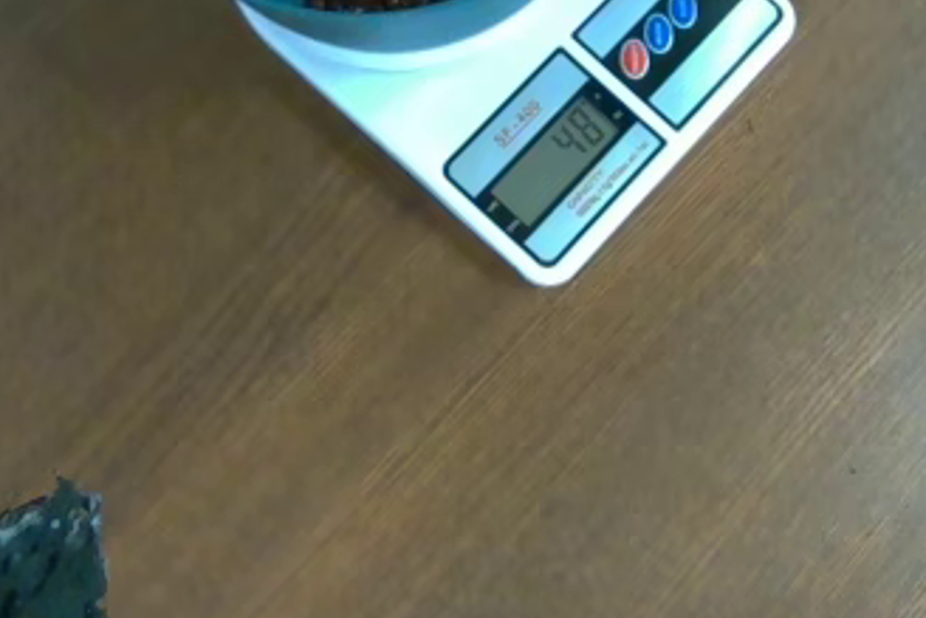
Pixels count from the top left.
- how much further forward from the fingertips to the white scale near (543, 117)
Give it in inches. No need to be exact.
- 10 inches.
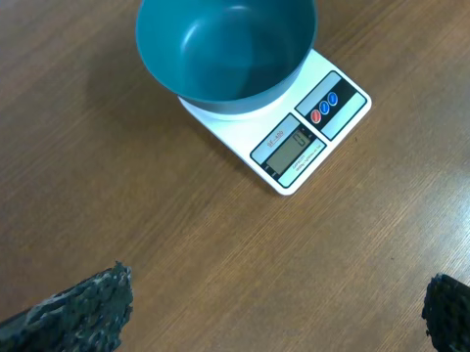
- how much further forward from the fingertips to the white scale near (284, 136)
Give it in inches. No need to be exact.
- 10 inches.
